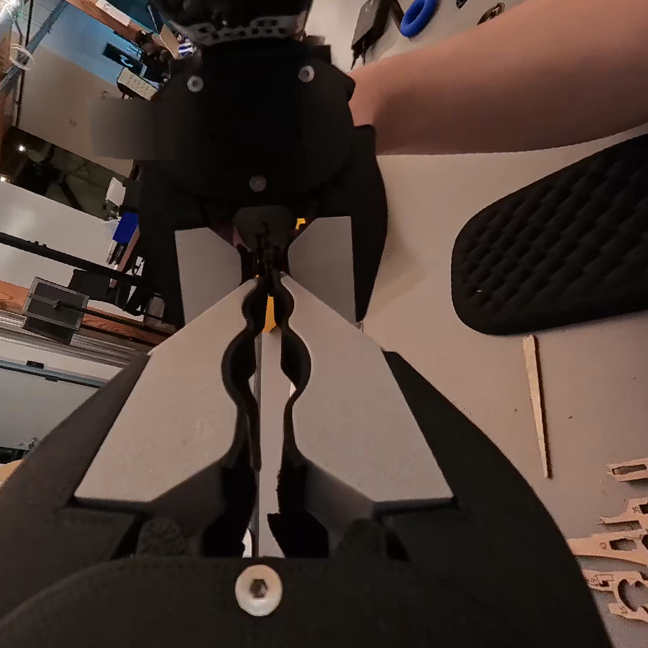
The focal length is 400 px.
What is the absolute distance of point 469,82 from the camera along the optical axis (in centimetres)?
23.5

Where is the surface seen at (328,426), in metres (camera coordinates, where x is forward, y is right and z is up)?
(0.078, 0.000, -0.020)

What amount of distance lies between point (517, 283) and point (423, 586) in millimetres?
326

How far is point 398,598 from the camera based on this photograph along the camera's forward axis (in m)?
0.052

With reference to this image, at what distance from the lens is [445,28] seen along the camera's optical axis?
591 millimetres

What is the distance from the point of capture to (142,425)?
2.90 inches

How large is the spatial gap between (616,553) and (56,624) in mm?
306

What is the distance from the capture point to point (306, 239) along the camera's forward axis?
15.0 centimetres

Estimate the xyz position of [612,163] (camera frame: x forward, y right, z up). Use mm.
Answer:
(313, 201, 116)

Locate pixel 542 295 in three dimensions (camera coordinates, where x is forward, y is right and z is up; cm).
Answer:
(32.3, 15.8, 2.3)

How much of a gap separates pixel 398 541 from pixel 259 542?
547 millimetres

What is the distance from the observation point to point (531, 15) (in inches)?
9.27

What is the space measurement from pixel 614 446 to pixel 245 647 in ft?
0.989

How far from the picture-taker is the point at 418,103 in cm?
23.3

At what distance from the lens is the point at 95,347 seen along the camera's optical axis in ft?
14.391

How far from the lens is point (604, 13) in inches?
9.09
